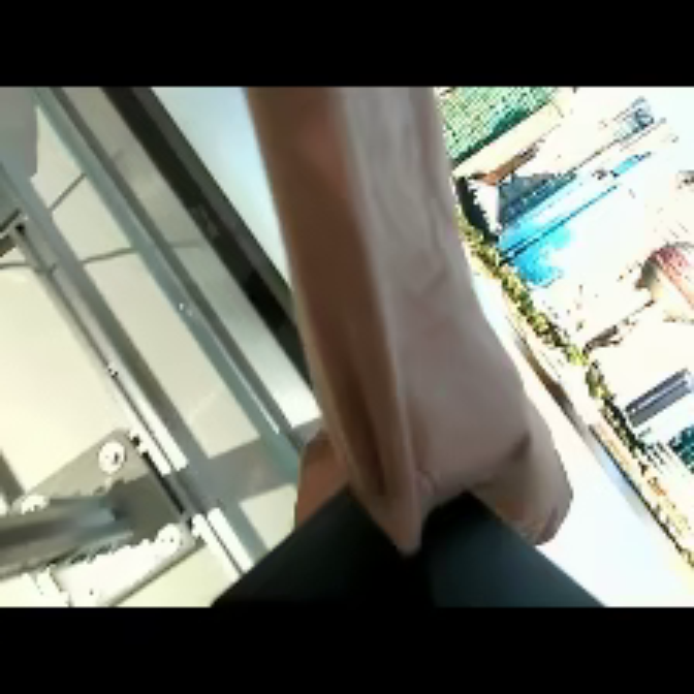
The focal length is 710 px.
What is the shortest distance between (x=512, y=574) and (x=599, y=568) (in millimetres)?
414

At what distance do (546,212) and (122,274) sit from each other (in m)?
0.300

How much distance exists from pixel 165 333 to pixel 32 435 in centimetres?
11.9

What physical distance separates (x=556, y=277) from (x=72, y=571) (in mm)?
388

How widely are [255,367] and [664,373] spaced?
0.276 m

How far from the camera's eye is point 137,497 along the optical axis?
0.480 meters

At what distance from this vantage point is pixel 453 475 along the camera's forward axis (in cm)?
11.9

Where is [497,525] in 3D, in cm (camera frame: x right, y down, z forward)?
(3.4, 2.4, 12.2)

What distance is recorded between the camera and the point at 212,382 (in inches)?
19.41

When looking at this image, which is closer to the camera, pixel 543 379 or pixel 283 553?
pixel 283 553

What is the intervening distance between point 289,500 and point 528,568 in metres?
0.382

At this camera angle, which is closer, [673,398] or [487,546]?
[487,546]

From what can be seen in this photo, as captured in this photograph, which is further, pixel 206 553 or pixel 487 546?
pixel 206 553

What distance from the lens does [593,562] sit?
473mm

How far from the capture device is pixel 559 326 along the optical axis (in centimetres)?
48.5

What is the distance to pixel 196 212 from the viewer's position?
19.76 inches

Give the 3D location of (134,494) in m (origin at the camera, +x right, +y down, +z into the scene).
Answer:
(-0.113, 0.073, 0.480)

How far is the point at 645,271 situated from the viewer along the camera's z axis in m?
0.485

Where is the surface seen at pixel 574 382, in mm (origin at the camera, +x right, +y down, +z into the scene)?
(185, -2, 482)

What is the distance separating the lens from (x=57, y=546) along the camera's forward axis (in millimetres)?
430

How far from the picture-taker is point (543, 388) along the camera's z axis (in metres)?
0.482
